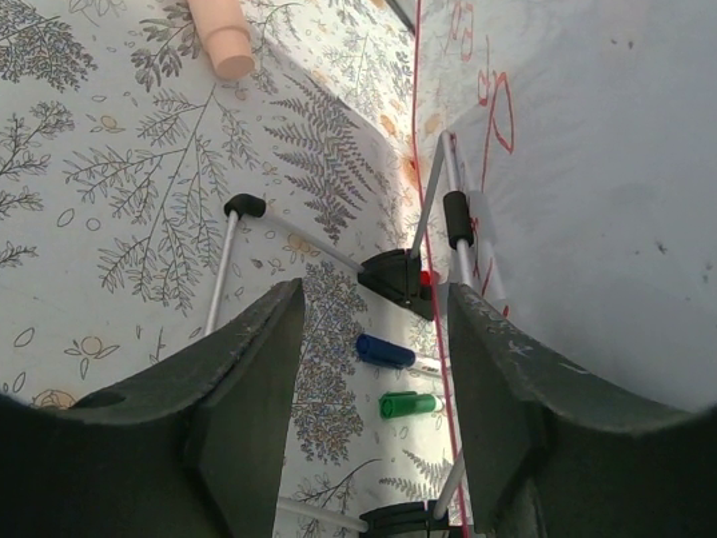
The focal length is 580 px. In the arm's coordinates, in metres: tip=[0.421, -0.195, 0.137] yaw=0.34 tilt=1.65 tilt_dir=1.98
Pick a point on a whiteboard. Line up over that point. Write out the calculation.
Whiteboard: pixel (654, 138)
Going straight down, the gripper lands at: (372, 295)
Gap right in the image ≈ 0.002 m
Gap up in the image ≈ -0.006 m (as if seen from straight overhead; perspective puts the point's pixel above the landing spot)
Image right, in the arm's axes = (cos(yaw), sin(yaw)) = (cos(0.34), sin(0.34)) = (0.943, 0.333)
Image up, in the arm's axes = (-sin(yaw), cos(yaw)) = (-0.333, 0.943)
Move = gap right × image right + gap up × image up = 0.002 × (0.943, 0.333) + (-0.006) × (-0.333, 0.943) = (0.004, -0.005) m
Target = tip + move = (0.421, -0.195) + (0.004, -0.005) = (0.425, -0.200) m
Length of the move = √(0.004² + (-0.005)²) = 0.006 m
Already lined up (within 0.02 m)? 0.006 < 0.02, so yes
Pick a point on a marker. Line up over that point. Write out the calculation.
Marker: pixel (383, 354)
Going straight down, the gripper lands at: (372, 295)
Gap right in the image ≈ 0.118 m
Gap up in the image ≈ 0.094 m (as if seen from straight overhead; perspective puts the point's pixel below the landing spot)
Image right, in the arm's axes = (cos(yaw), sin(yaw)) = (cos(0.34), sin(0.34)) = (0.943, 0.333)
Image up, in the arm's axes = (-sin(yaw), cos(yaw)) = (-0.333, 0.943)
Move = gap right × image right + gap up × image up = 0.118 × (0.943, 0.333) + 0.094 × (-0.333, 0.943) = (0.080, 0.128) m
Target = tip + move = (0.421, -0.195) + (0.080, 0.128) = (0.501, -0.067) m
Length of the move = √(0.080² + 0.128²) = 0.151 m
Already lined up (within 0.02 m)? 0.151 ≥ 0.02, so no
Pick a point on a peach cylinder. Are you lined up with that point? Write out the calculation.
Peach cylinder: pixel (214, 16)
Going straight down, the gripper lands at: (372, 295)
Gap right in the image ≈ -0.049 m
Gap up in the image ≈ 0.252 m
Image right, in the arm's axes = (cos(yaw), sin(yaw)) = (cos(0.34), sin(0.34)) = (0.943, 0.333)
Image up, in the arm's axes = (-sin(yaw), cos(yaw)) = (-0.333, 0.943)
Move = gap right × image right + gap up × image up = -0.049 × (0.943, 0.333) + 0.252 × (-0.333, 0.943) = (-0.130, 0.221) m
Target = tip + move = (0.421, -0.195) + (-0.130, 0.221) = (0.291, 0.026) m
Length of the move = √((-0.130)² + 0.221²) = 0.256 m
Lined up (within 0.02 m)? 0.256 ≥ 0.02, so no
